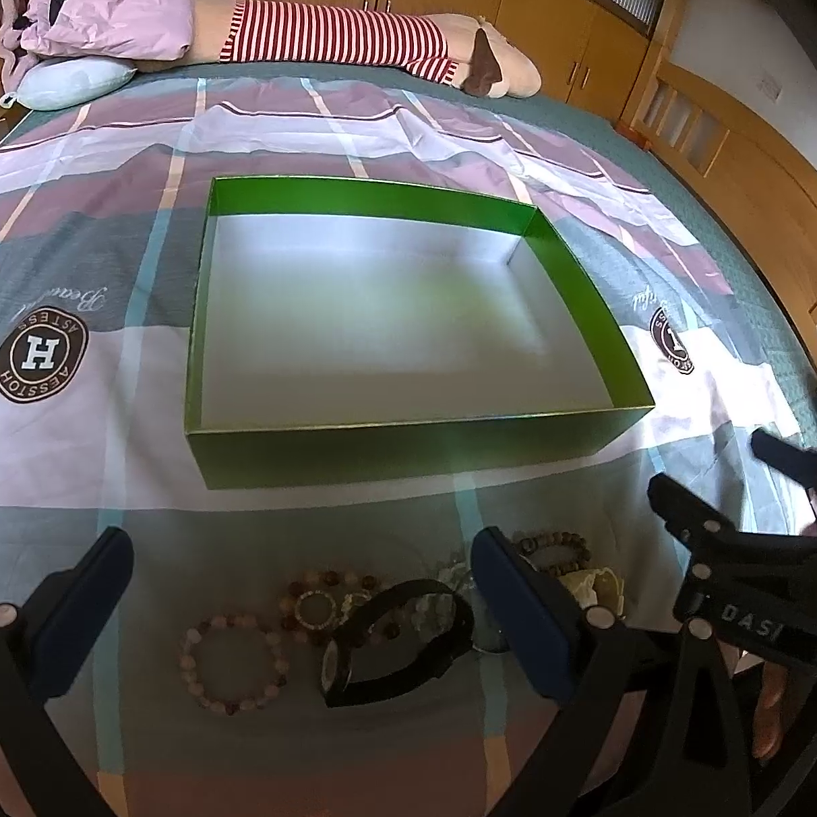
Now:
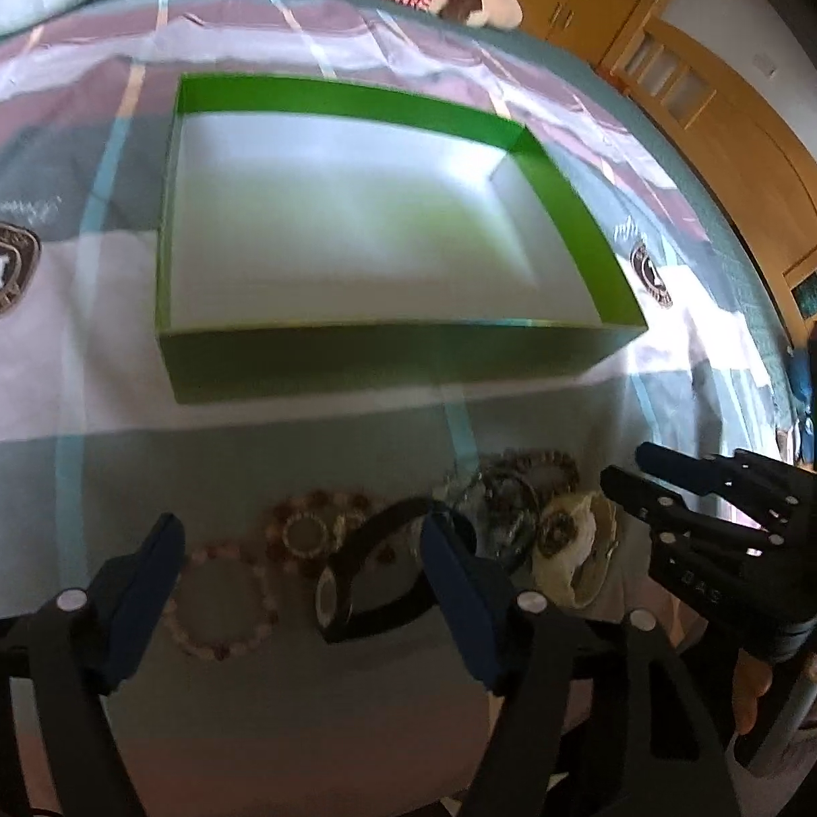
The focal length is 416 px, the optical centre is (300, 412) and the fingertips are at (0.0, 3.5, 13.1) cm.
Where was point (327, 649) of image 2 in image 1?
[328, 711]
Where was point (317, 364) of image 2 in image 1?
[332, 459]
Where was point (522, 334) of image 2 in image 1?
[531, 423]
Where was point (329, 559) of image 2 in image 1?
[334, 632]
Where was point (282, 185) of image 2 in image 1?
[308, 280]
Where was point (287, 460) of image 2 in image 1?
[303, 542]
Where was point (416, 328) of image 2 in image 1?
[429, 425]
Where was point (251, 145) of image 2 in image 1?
[280, 240]
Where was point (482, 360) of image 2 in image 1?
[493, 447]
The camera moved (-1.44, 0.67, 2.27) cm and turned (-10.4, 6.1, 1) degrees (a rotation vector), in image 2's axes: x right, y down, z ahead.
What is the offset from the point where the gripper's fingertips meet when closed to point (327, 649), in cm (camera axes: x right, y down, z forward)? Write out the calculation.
Match in image 1: (328, 711)
Lens distortion: too large to triangulate
Depth ≈ 17.3 cm
Right of the camera ≈ 1.3 cm
Down from the camera ≈ 11.2 cm
Offset = (right, down, depth) − fingertips = (1.3, 11.2, 17.3) − (0.0, 3.5, 13.1) = (1.3, 7.7, 4.2) cm
If I closed now, would that point be between the fingertips? no
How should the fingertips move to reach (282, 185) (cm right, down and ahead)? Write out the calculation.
Match in image 1: (308, 280)
Lens distortion: too large to triangulate
Depth ≈ 26.0 cm
Right of the camera ≈ -1.2 cm
Down from the camera ≈ -15.9 cm
Offset = (right, down, depth) − fingertips = (-1.2, -15.9, 26.0) − (0.0, 3.5, 13.1) = (-1.2, -19.4, 12.9) cm
If I closed now, would that point be between the fingertips? no
